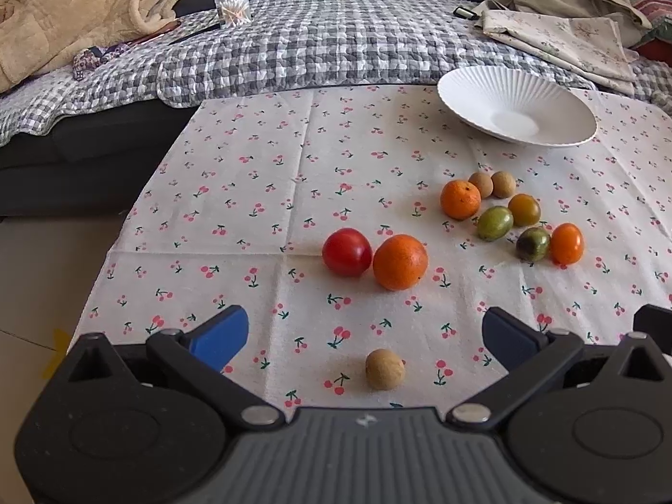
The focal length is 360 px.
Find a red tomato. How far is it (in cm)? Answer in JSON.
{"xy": [347, 254], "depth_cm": 27.3}
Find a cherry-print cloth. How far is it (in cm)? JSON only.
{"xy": [237, 212], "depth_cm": 34.2}
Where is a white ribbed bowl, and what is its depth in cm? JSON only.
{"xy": [515, 105], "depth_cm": 46.6}
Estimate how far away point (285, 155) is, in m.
0.405
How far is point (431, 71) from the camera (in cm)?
51.0
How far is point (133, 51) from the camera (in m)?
0.650
